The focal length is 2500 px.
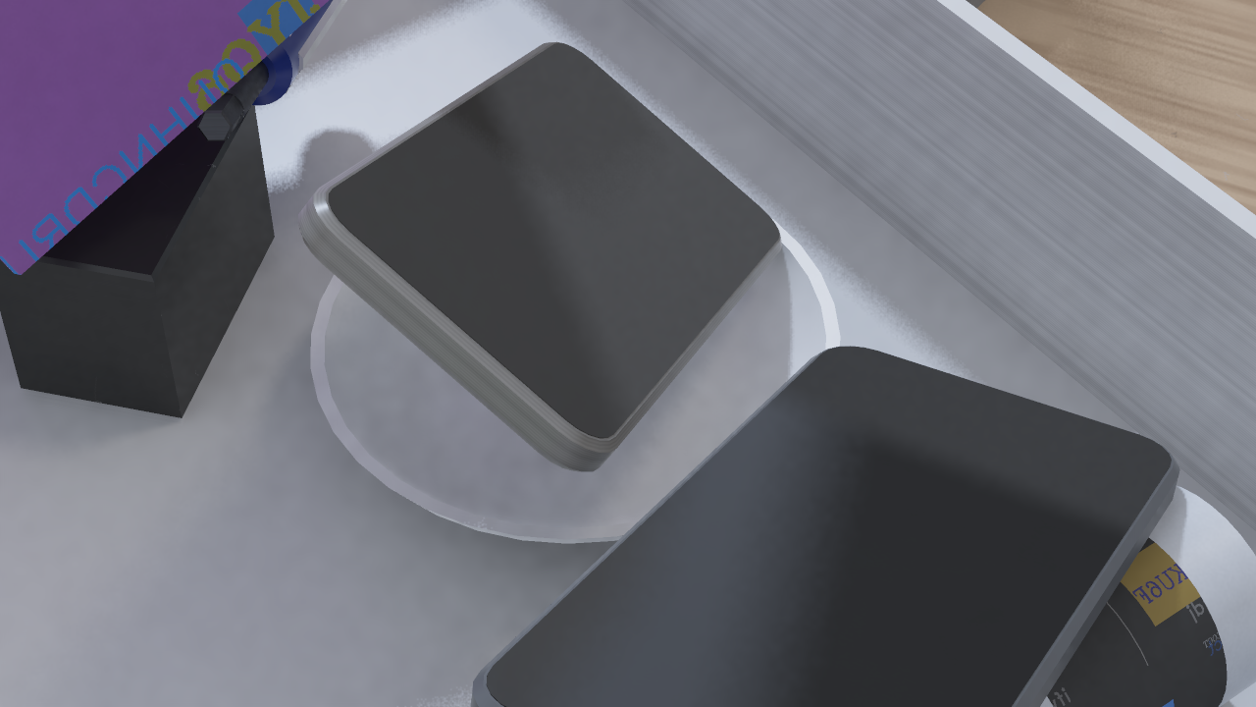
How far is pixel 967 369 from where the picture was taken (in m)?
0.560

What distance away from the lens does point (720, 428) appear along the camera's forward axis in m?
0.542

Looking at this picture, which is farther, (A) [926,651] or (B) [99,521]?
(B) [99,521]

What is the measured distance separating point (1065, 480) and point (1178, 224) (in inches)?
2.79

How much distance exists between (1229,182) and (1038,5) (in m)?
0.079

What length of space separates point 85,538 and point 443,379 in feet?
0.278

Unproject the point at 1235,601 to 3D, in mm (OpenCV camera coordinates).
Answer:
(113, 46, 466)

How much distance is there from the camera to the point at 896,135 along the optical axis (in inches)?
22.60

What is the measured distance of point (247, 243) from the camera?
1.881 feet

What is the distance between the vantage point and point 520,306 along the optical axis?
449 millimetres

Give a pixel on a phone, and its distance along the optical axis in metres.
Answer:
(547, 249), 0.473 metres

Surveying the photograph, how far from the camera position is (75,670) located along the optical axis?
0.504 m

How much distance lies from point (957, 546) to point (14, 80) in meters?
0.205

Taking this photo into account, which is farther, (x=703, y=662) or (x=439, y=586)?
(x=439, y=586)

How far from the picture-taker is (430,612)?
51.4 cm

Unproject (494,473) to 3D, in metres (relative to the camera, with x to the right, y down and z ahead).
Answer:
(-0.029, 0.026, 0.535)

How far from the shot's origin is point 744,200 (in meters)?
0.552

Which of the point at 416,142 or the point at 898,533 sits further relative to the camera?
the point at 416,142
